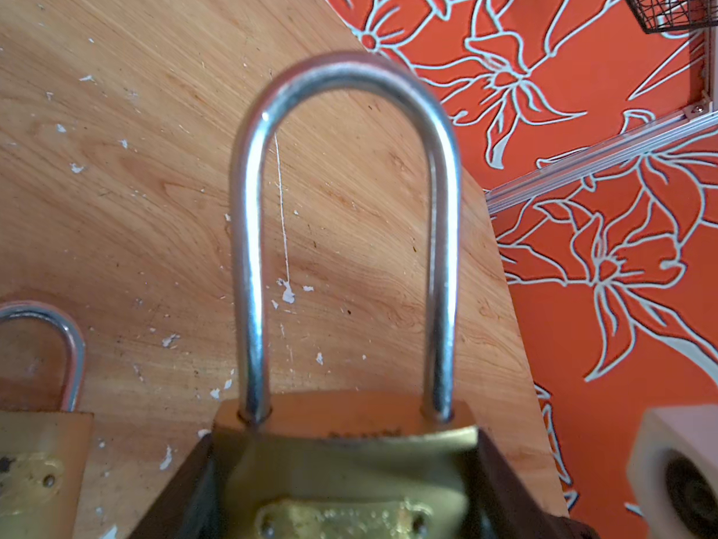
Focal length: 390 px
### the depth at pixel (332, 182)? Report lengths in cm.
Approximately 33.1 centimetres

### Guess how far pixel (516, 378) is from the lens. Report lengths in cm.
Approximately 59.3 centimetres

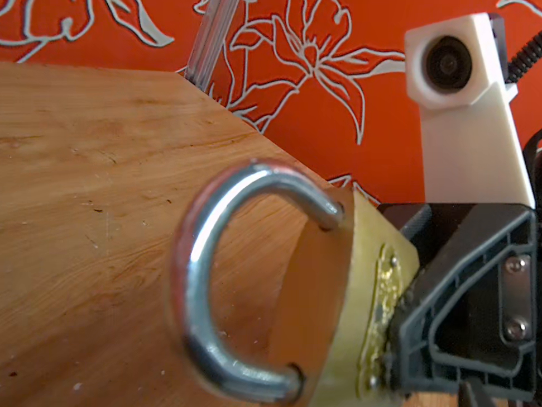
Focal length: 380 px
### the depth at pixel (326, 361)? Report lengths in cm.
Approximately 7.1 centimetres

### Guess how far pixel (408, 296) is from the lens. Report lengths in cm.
Approximately 9.0 centimetres

